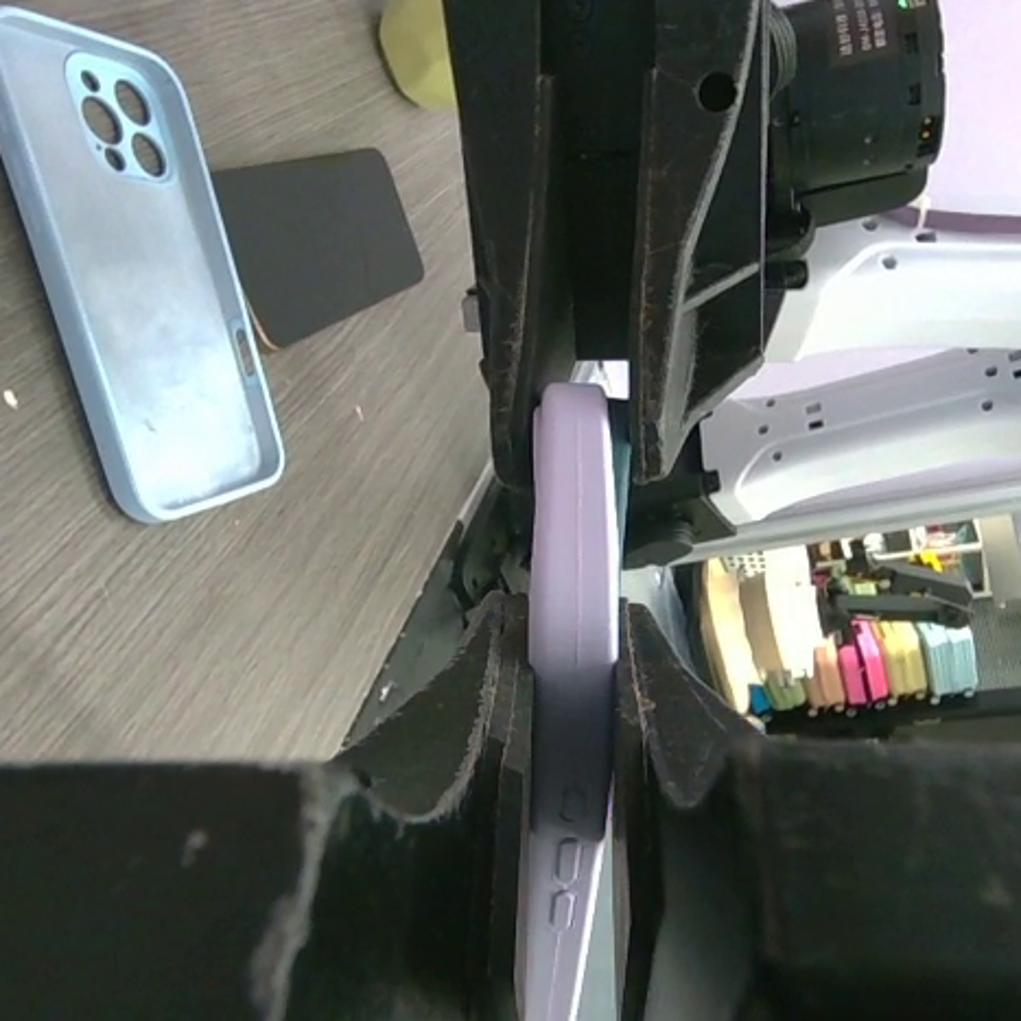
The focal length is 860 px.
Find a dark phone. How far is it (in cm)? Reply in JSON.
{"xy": [326, 235], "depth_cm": 41.3}
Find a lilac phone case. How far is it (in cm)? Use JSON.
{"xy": [567, 829], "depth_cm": 11.1}
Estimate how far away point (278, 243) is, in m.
0.378
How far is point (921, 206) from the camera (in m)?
0.334
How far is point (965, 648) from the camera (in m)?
4.158
